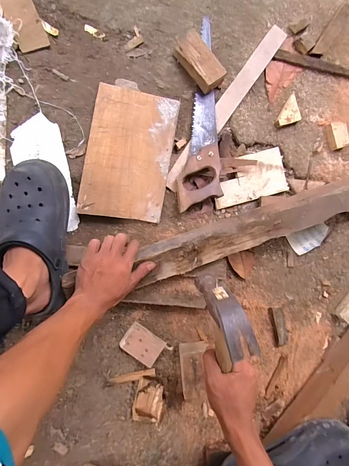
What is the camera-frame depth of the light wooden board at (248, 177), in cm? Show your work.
Edge pixels: (214, 201), (287, 182)
Real size across the view ≈ 16.8 cm
Size in the image = √((287 − 214)² + (201 − 182)²) = 75 px
Focal length ≈ 290 px
Depth = focal length × real size ÷ size in the image = 290 × 16.8 ÷ 75 = 65.0 cm
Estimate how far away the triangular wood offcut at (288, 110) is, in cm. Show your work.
Edge pixels: (290, 94), (298, 121)
Real size across the view ≈ 6.4 cm
Size in the image = √((298 − 290)² + (121 − 94)²) = 28 px
Depth = focal length × real size ÷ size in the image = 290 × 6.4 ÷ 28 = 66.3 cm
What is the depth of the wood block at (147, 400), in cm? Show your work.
Edge pixels: (147, 378), (147, 421)
Real size across the view ≈ 8.7 cm
Size in the image = 421 − 378 = 43 px
Depth = focal length × real size ÷ size in the image = 290 × 8.7 ÷ 43 = 58.7 cm
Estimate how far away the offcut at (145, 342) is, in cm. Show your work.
Edge pixels: (125, 332), (159, 356)
Real size across the view ≈ 8.4 cm
Size in the image = √((159 − 125)² + (356 − 332)²) = 42 px
Depth = focal length × real size ÷ size in the image = 290 × 8.4 ÷ 42 = 58.0 cm
